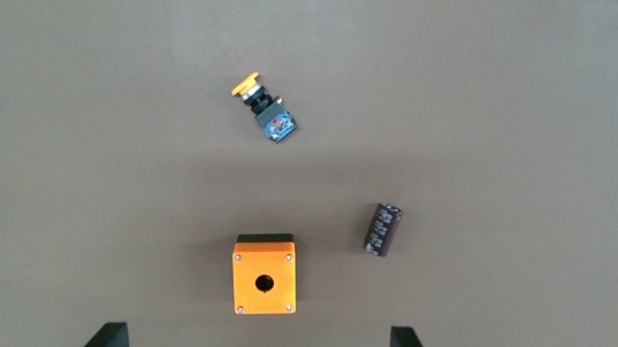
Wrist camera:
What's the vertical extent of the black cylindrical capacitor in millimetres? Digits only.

30

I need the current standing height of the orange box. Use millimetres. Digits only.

61

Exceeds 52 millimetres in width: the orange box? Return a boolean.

True

